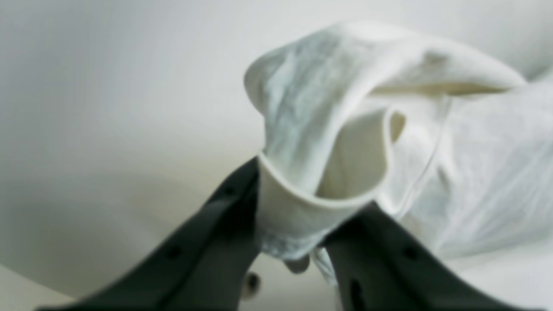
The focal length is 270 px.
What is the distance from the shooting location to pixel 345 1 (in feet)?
1.610

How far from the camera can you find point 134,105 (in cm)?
48.6

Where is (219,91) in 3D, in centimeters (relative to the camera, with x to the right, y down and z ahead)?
(-10.5, -12.0, 51.3)

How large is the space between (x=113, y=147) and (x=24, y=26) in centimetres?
21.0

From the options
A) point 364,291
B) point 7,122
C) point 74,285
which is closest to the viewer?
point 364,291

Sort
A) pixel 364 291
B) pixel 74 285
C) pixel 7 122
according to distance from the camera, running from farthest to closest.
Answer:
1. pixel 74 285
2. pixel 7 122
3. pixel 364 291

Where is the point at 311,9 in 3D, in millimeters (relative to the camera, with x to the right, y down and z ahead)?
(64, -263, 483)

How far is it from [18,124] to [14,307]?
40.7 cm

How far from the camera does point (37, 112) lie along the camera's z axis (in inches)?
17.58

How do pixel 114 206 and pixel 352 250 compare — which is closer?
pixel 352 250

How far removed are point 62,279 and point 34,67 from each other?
0.487 metres

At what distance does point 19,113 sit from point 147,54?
21.6cm

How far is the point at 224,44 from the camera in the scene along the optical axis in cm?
47.5

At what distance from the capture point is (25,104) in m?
0.435

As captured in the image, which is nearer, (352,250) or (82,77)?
(352,250)

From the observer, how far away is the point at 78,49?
16.54 inches

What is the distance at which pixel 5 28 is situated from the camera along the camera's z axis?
378 millimetres

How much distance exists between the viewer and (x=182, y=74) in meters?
0.482

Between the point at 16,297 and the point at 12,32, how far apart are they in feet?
1.770

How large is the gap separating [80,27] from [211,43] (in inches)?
7.18

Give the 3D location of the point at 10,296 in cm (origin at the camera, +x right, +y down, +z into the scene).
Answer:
(-55.3, 29.5, 56.9)

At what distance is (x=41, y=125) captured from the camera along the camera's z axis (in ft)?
1.502

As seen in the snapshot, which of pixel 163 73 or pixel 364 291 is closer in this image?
pixel 364 291
